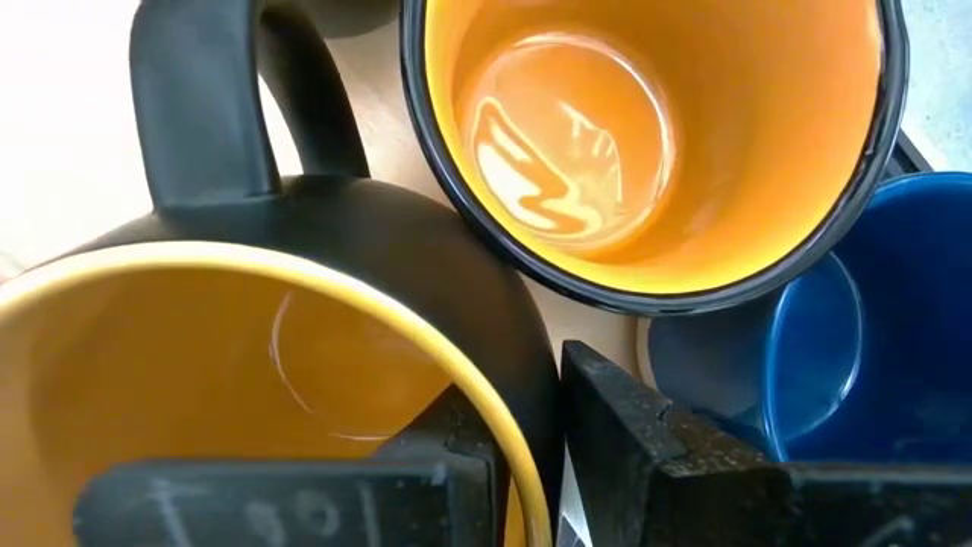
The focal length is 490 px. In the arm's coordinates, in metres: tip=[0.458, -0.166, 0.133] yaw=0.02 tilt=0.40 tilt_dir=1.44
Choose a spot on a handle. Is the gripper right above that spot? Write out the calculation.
Handle: at (198, 105)
Going straight down, the gripper lands at: (539, 360)
Offset right in the image: about -0.056 m
Offset up in the image: about 0.042 m
Image right, in the arm's axes = (cos(yaw), sin(yaw)) = (cos(0.02), sin(0.02)) = (1.000, 0.020)
Image up, in the arm's axes = (-sin(yaw), cos(yaw)) = (-0.020, 1.000)
Move = offset right * image right + offset up * image up = -0.056 * (1.000, 0.020) + 0.042 * (-0.020, 1.000) = (-0.057, 0.041) m
Goal = tip + move = (0.458, -0.166) + (-0.057, 0.041) = (0.401, -0.125) m
Distance to move = sqrt((-0.057)^2 + 0.041^2) = 0.070 m
Lined up (within 0.02 m)? 0.070 >= 0.02, so no
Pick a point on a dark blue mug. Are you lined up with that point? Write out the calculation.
Dark blue mug: at (851, 350)
Going straight down, the gripper lands at: (539, 360)
Offset right in the image: about 0.145 m
Offset up in the image: about -0.007 m (measured in the arm's xy plane; from this camera angle, the point appears above the landing spot)
Image right, in the arm's axes = (cos(yaw), sin(yaw)) = (cos(0.02), sin(0.02)) = (1.000, 0.020)
Image up, in the arm's axes = (-sin(yaw), cos(yaw)) = (-0.020, 1.000)
Move = offset right * image right + offset up * image up = 0.145 * (1.000, 0.020) + (-0.007) * (-0.020, 1.000) = (0.145, -0.004) m
Goal = tip + move = (0.458, -0.166) + (0.145, -0.004) = (0.603, -0.170) m
Distance to move = sqrt(0.145^2 + (-0.004)^2) = 0.145 m
Lined up (within 0.02 m)? 0.145 >= 0.02, so no
